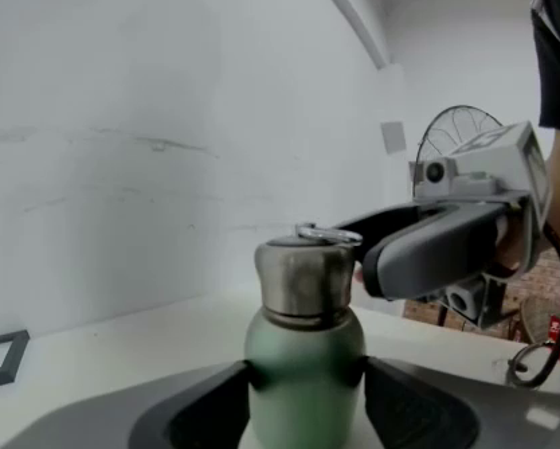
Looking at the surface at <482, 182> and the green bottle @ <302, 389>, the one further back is the surface at <482, 182>.
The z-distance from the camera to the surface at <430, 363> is 15.5 cm.
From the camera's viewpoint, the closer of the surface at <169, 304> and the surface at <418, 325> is the surface at <418, 325>.
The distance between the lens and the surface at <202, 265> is 39.0 cm.
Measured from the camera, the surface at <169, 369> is 17.1 cm away.
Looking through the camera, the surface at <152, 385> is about 5.1 cm away.
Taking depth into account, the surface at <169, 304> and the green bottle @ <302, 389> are 35.3 cm apart.
